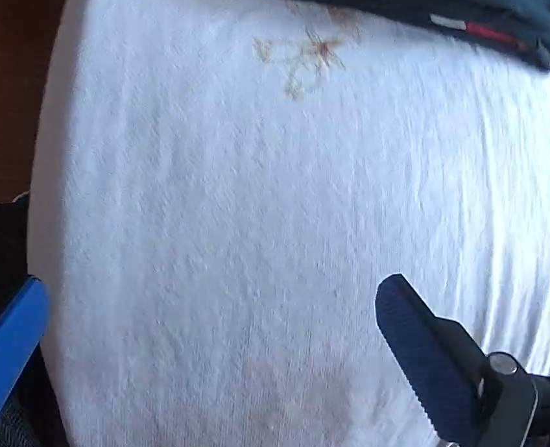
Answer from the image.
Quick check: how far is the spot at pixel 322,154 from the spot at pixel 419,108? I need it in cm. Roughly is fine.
7
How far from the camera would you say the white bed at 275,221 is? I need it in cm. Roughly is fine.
15
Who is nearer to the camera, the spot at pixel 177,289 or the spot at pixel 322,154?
spot at pixel 177,289
